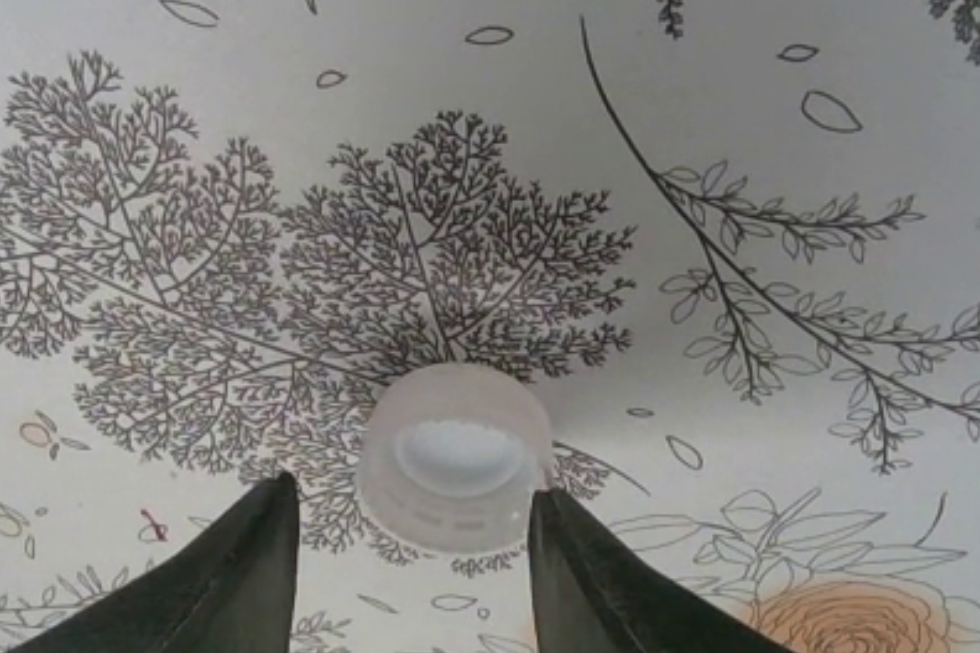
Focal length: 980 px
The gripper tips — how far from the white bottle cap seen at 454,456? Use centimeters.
1.0 cm

